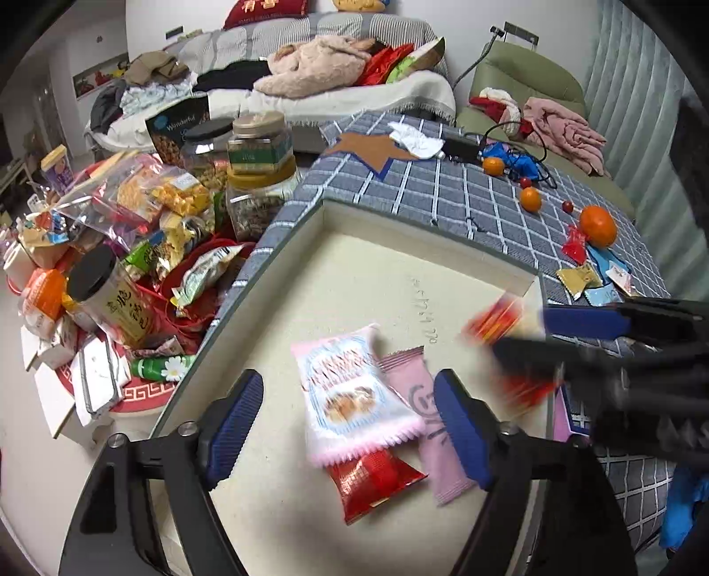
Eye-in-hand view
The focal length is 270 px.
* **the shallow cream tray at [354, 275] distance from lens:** 21.7 centimetres
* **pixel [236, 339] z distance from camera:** 15.7 centimetres
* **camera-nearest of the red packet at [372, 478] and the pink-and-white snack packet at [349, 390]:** The red packet
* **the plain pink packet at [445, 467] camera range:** 12.2 centimetres
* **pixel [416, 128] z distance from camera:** 45.2 centimetres
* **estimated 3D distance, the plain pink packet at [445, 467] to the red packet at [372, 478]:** 4.6 centimetres
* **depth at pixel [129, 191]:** 35.7 centimetres
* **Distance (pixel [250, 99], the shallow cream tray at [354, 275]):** 134.9 centimetres
